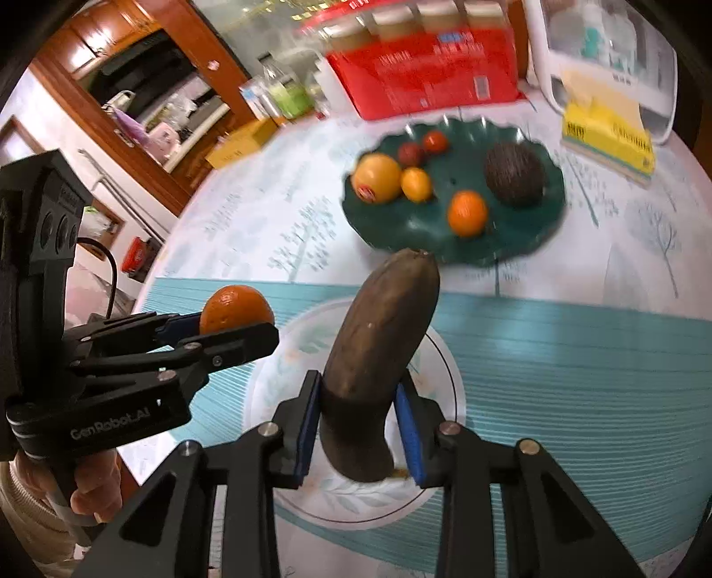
**Range to the surface at (402, 98)?**
Depth: 0.331 m.

**Going by depth from the camera, is the surface at (370, 268) the nearer one relative to the surface at (233, 266)?**
yes

**In terms of distance to the camera, which is greater: the surface at (181, 399) or the surface at (297, 111)?**
It would be the surface at (297, 111).

**How far back from the lens is the surface at (155, 369)?**
Roughly 0.079 m.

